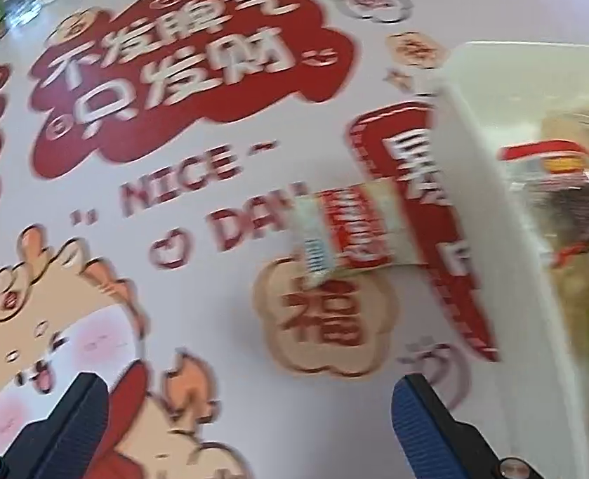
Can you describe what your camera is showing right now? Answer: My two dark gripper fingers are over a pale surface decorated with red lettering and cartoons, with a small red-and-white packet ahead and a white container of items on the right.
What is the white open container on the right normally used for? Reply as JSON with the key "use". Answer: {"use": "holding and storing items"}
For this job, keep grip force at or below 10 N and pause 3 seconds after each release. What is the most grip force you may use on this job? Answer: 10 N
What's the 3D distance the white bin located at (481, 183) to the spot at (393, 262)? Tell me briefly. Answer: I get 2.9 inches.
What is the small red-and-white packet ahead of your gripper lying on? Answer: It is lying on a flat surface printed with cartoon drawings and lettering.
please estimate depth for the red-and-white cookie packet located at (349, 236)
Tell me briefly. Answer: 10.5 inches or so.
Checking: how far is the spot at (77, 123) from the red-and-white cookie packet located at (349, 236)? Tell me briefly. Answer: 10.7 inches or so.
